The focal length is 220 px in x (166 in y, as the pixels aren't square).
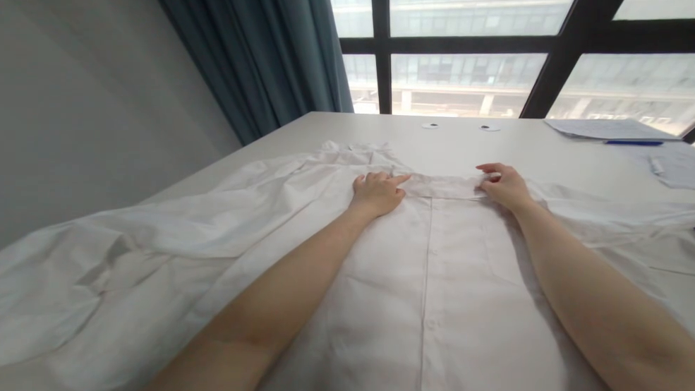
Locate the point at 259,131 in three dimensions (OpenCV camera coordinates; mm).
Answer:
(-451, -451, 1338)

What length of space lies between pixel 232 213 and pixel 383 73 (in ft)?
3.896

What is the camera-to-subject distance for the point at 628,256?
20.6 cm

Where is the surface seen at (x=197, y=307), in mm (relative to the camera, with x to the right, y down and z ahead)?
(-147, 151, 253)

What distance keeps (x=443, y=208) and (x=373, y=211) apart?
0.126 meters

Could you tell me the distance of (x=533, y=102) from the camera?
957mm

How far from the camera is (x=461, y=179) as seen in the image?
39.4 centimetres

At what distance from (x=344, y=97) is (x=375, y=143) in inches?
26.64

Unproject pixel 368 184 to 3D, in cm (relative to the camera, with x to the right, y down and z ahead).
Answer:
(3.9, -2.6, 39.0)

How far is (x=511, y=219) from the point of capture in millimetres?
311

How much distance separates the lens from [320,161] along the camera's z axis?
0.520 meters

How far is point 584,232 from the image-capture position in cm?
24.7

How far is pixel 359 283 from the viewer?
252 millimetres

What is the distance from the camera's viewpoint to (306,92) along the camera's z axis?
45.62 inches

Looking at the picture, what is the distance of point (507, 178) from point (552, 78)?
3.510 feet

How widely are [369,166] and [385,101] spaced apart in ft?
3.178

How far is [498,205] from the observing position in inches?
13.23
